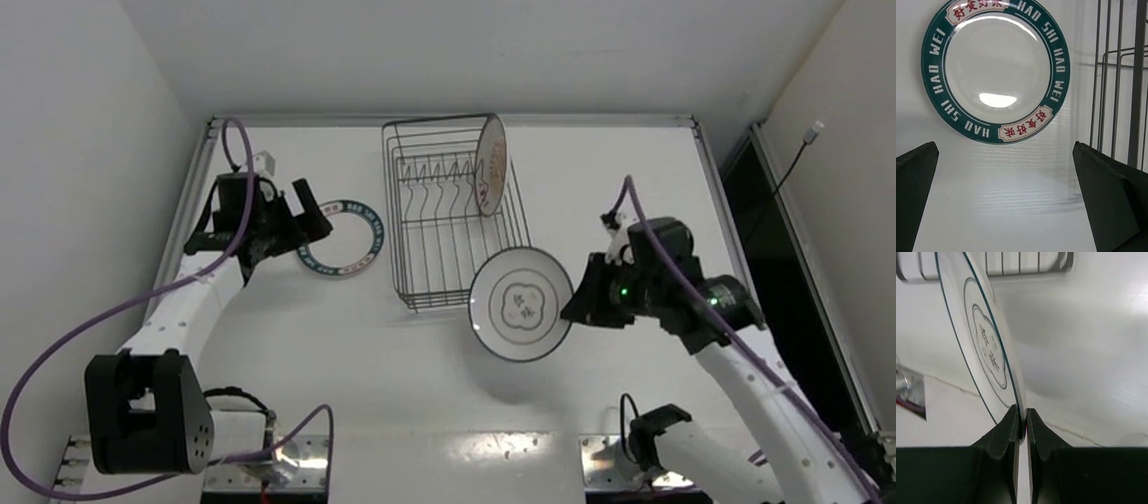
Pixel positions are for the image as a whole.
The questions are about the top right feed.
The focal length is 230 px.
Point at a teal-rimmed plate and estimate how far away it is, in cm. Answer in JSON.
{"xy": [996, 63], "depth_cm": 27.5}
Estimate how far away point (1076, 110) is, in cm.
32.3
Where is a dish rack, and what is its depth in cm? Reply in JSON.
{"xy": [1140, 78], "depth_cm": 21.6}
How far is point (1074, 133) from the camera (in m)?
0.326
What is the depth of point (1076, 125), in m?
0.326
